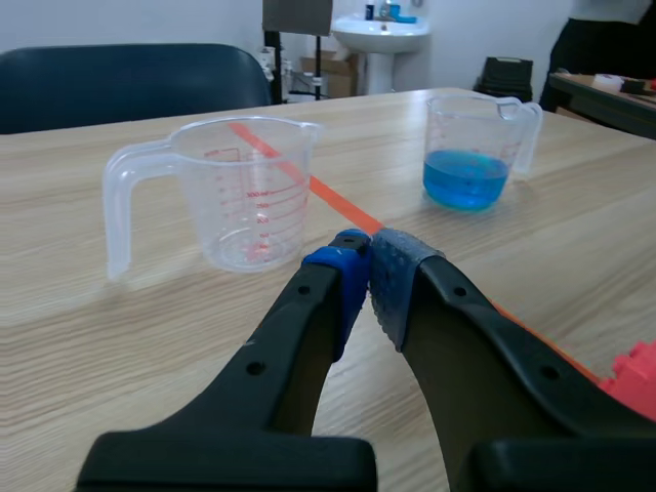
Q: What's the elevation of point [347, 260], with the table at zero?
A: Approx. 0.108 metres.
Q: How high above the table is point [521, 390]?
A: Approx. 0.118 metres.
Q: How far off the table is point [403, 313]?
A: Approx. 0.095 metres.
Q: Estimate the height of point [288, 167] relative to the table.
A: Approx. 0.079 metres.
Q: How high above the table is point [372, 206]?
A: Approx. 0.000 metres.
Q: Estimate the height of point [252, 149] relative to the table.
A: Approx. 0.068 metres.
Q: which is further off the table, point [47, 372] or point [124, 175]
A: Point [124, 175].
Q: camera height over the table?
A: Approx. 0.170 metres.
